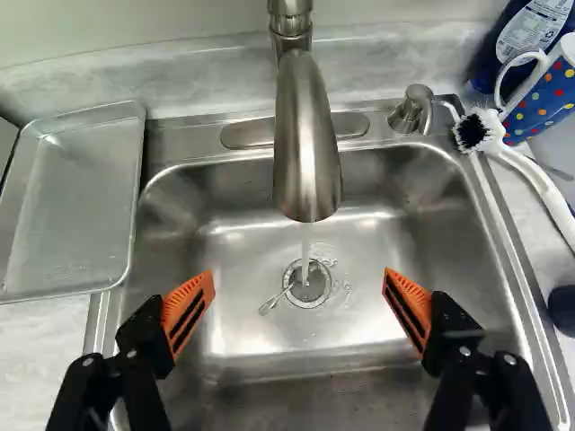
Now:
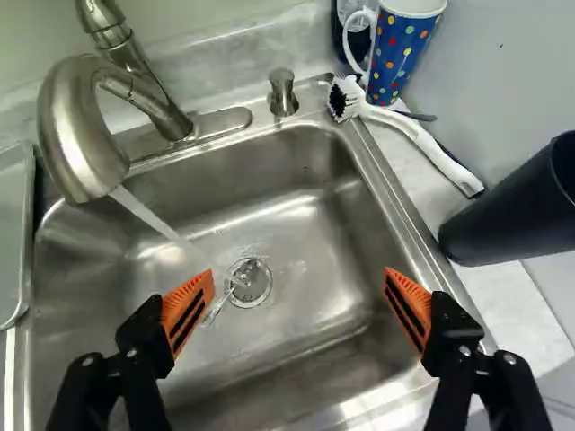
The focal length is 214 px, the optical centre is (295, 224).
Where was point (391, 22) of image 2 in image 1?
[568, 75]
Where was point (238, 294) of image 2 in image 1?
[295, 292]
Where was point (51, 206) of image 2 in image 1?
[157, 173]
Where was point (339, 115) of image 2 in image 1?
[467, 146]
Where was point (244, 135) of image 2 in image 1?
[359, 144]
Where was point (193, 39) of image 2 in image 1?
[338, 35]
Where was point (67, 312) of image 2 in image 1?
[155, 279]
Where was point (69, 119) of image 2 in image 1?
[311, 127]
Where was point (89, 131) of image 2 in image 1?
[327, 146]
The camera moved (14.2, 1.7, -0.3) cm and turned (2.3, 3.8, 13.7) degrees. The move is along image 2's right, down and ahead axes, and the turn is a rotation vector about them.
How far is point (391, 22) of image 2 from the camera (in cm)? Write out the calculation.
Match in image 1: (568, 75)
Lens distortion: too large to triangulate
Depth ≈ 27.2 cm
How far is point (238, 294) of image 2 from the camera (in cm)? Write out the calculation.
Match in image 1: (295, 292)
Lens distortion: small
With the camera's turn undone = (295, 292) rotated by (-2.3, -3.8, -13.7) degrees = (298, 301)
Parallax in x = 298 - 238 = 60 px
Pixels from centre = 298 - 295 = 3 px
Depth = (focal length * move right - pixels from centre * move ahead) / parallax = (214 * 14.2 - 3 * (-0.3)) / 60 = (3038.8 - (-0.9)) / 60 = 3039.7 / 60 = 50.7 cm
